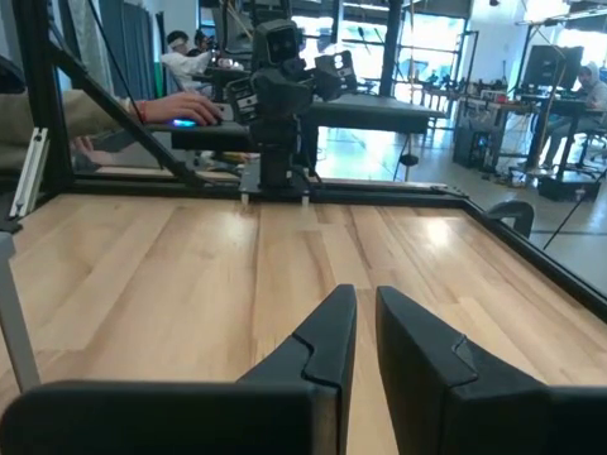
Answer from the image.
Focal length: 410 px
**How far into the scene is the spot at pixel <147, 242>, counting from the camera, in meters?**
0.565 meters

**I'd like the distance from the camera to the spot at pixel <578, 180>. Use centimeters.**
391.9 centimeters

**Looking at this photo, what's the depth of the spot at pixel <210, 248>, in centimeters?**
55.5 centimeters

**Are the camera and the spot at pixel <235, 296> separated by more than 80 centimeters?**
No

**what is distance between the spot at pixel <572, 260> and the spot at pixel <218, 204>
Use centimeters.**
274.2 centimeters

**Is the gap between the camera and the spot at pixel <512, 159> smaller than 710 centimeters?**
Yes

